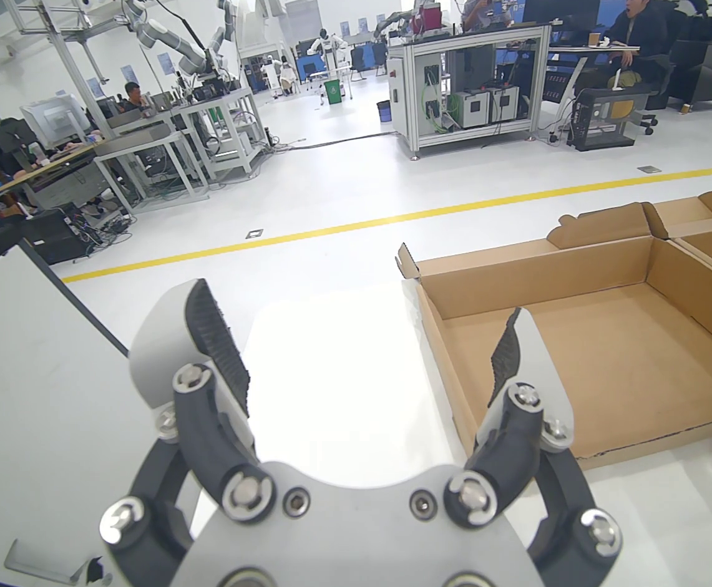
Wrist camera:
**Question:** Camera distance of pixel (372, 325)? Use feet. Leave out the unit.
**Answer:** 1.4

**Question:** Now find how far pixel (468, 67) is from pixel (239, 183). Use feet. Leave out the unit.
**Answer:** 8.8

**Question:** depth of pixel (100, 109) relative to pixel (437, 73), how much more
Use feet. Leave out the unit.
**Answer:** 2.0

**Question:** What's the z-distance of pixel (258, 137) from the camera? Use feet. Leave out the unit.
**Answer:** 13.2

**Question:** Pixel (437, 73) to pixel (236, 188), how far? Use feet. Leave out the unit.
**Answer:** 7.6

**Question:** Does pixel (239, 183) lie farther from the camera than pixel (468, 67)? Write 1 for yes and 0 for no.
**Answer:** 1

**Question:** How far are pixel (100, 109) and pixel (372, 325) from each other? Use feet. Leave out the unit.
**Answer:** 15.1

